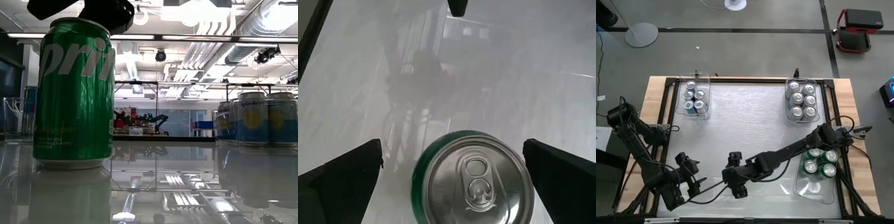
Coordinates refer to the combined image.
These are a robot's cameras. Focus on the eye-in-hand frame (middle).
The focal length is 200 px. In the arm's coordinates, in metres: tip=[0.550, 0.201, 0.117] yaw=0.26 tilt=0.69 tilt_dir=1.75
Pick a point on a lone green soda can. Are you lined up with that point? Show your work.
Lone green soda can: pixel (472, 181)
Where the gripper would land if lowered straight down: (453, 148)
Error right in the image ≈ 0.009 m
Error up in the image ≈ -0.018 m
Image right, in the arm's axes = (cos(yaw), sin(yaw)) = (cos(0.26), sin(0.26)) = (0.966, 0.257)
Image up, in the arm's axes = (-sin(yaw), cos(yaw)) = (-0.257, 0.966)
Move = error right × image right + error up × image up = 0.009 × (0.966, 0.257) + (-0.018) × (-0.257, 0.966) = (0.013, -0.015) m
Target = tip + move = (0.550, 0.201) + (0.013, -0.015) = (0.563, 0.186) m
Distance to move = √(0.013² + (-0.015)²) = 0.01985 m
Lined up (within 0.02 m)? 0.01985 < 0.02, so yes
